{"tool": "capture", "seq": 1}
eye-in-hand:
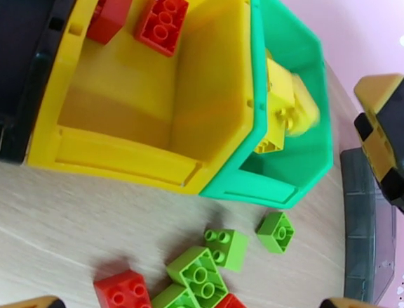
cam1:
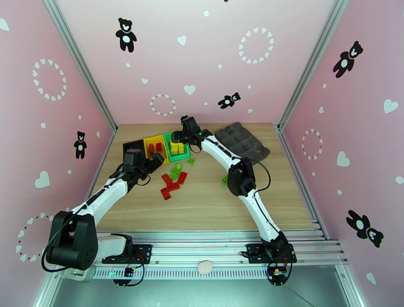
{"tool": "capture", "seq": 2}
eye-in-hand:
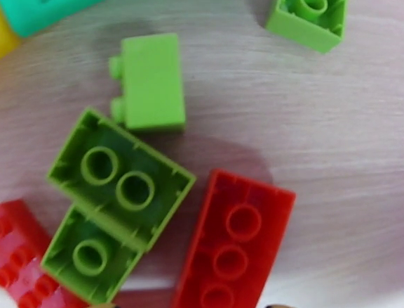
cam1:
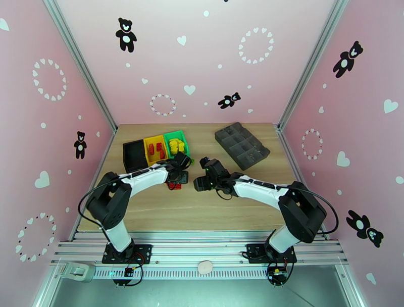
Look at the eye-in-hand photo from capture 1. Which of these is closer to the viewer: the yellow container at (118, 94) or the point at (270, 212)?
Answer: yellow container at (118, 94)
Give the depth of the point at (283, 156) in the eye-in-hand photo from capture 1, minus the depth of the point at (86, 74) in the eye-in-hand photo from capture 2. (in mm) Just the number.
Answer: 169
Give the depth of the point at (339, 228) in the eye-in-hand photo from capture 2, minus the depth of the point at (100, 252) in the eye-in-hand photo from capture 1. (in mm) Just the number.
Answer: -58
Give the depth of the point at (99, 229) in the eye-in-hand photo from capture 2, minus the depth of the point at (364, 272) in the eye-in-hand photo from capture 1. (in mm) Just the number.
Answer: -300
